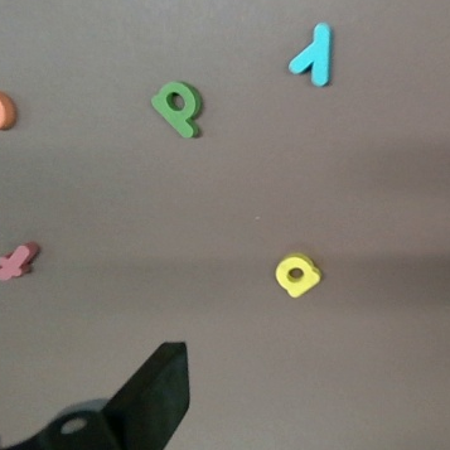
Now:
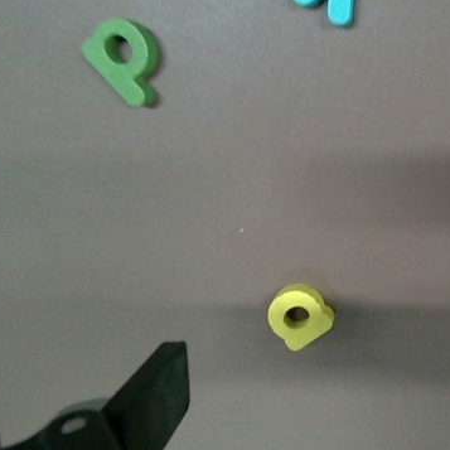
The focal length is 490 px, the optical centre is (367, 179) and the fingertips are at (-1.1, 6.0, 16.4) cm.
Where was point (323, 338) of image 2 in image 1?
[314, 288]
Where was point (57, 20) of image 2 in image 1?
[133, 81]
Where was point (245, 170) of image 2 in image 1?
[259, 178]
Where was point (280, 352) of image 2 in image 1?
[284, 298]
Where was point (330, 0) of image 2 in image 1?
[314, 70]
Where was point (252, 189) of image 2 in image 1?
[264, 190]
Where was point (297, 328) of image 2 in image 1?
[296, 282]
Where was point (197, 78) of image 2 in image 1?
[226, 118]
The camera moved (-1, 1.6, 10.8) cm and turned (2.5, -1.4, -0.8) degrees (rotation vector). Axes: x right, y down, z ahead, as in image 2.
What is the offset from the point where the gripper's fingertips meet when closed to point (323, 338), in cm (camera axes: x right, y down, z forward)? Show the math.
Same point in image 1: (314, 288)
Lens distortion: small
With the camera's turn undone = (314, 288) rotated by (-2.5, 1.4, 0.8) degrees = (324, 310)
Parallax in y = 310 - 338 = -28 px
Pixels from centre = 310 - 179 = 131 px
Depth = (focal length * move down - pixels from centre * move ahead) / parallax = (490 * 1.6 - 131 * 10.8) / (-28) = (784 - 1414.8) / (-28) = -630.8 / (-28) = 22.5 cm
Right of the camera = (x - centre x) * depth / focal length = (323 - 367) * 22.5 / 490 = -2.0 cm
Down from the camera = (y - centre y) * depth / focal length = (338 - 179) * 22.5 / 490 = 7.3 cm
Offset = (right, down, depth) - fingertips = (-2.0, 7.3, 22.5) - (-1.1, 6.0, 16.4) = (-0.9, 1.3, 6.1) cm
Is that point where the fingertips would close? no
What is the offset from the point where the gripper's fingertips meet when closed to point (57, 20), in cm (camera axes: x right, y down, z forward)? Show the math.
Same point in image 1: (133, 81)
Lens distortion: small
With the camera's turn undone = (133, 81) rotated by (-2.5, 1.4, 0.8) degrees = (150, 101)
Parallax in x = 150 - 57 = 93 px
Pixels from centre = 150 - 367 = -217 px
Depth = (focal length * move right - pixels from centre * move ahead) / parallax = (490 * (-1) - (-217) * 10.8) / 93 = (-490 - (-2343.6)) / 93 = 1853.6 / 93 = 19.9 cm
Right of the camera ~ -12.8 cm
Down from the camera ~ -6.5 cm
Offset = (right, down, depth) - fingertips = (-12.8, -6.5, 19.9) - (-1.1, 6.0, 16.4) = (-11.7, -12.5, 3.5) cm
Is that point where the fingertips would close? no
